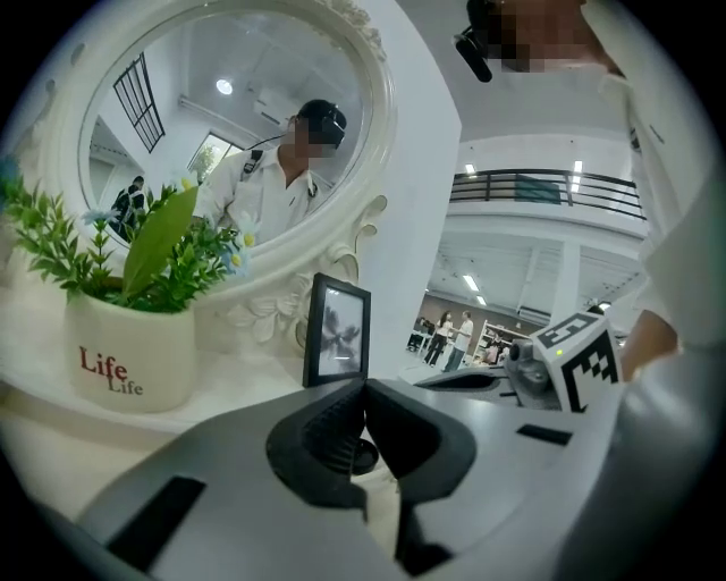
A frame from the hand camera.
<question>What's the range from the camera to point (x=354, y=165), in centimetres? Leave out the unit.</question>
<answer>27.0</answer>
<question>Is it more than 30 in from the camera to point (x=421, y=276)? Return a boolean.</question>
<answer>False</answer>
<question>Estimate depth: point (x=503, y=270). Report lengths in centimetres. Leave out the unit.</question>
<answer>340.6</answer>
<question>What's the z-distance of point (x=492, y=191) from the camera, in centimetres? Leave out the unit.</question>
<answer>227.2</answer>
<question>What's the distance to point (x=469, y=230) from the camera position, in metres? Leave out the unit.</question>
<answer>2.330</answer>
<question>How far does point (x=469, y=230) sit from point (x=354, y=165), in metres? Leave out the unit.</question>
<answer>2.746</answer>
